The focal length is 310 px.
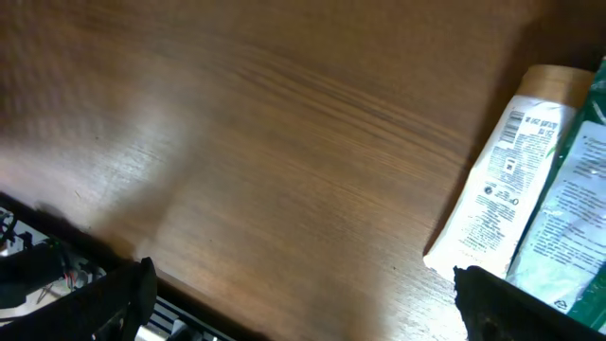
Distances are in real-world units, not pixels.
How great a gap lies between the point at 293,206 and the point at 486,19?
10.73 inches

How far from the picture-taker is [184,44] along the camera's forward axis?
0.374 meters

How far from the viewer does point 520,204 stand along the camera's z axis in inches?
10.11

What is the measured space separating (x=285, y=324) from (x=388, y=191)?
0.228 meters

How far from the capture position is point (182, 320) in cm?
44.7

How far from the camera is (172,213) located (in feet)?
1.400

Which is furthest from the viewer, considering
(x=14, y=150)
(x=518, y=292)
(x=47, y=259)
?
(x=14, y=150)

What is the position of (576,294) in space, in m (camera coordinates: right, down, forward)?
(0.207, 0.093, 0.228)

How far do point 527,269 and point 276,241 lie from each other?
25.8 cm

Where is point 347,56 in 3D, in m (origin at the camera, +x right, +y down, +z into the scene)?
(0.050, -0.119, 0.322)

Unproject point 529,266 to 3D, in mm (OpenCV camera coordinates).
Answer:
(189, 80, 250)

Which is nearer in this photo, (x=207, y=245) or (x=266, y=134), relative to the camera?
(x=266, y=134)

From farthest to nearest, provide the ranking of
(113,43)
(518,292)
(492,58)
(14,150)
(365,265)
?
1. (14,150)
2. (113,43)
3. (365,265)
4. (492,58)
5. (518,292)

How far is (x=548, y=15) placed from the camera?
26.8 centimetres

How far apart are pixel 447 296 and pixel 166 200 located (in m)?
0.373

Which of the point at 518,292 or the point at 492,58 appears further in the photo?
the point at 492,58

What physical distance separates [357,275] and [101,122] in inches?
15.93

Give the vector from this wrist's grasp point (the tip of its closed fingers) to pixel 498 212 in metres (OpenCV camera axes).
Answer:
(0.177, 0.004, 0.178)

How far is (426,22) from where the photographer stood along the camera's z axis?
296 mm

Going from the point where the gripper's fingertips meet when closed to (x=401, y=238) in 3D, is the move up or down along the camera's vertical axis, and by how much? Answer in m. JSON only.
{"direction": "down", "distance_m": 0.042}

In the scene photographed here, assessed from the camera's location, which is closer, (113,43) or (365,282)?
(365,282)

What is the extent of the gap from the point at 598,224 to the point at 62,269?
63.8cm

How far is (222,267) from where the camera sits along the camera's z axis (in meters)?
0.420

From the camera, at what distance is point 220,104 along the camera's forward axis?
374 mm

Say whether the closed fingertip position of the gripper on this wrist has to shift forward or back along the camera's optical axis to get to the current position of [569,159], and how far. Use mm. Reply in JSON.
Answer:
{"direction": "forward", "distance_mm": 138}

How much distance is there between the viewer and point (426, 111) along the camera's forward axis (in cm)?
31.0

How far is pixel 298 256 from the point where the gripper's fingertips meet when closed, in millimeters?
297
